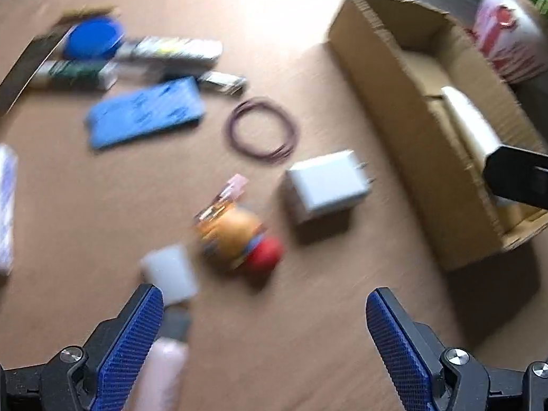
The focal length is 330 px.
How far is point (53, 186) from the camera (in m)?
0.177
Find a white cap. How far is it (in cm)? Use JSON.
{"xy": [170, 274], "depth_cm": 16.8}
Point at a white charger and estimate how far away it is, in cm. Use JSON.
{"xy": [327, 186], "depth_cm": 20.2}
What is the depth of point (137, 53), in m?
0.227
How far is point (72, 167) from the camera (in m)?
0.186
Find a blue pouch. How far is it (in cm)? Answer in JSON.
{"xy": [144, 112], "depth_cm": 21.0}
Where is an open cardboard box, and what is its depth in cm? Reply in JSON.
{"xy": [390, 93], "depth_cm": 24.0}
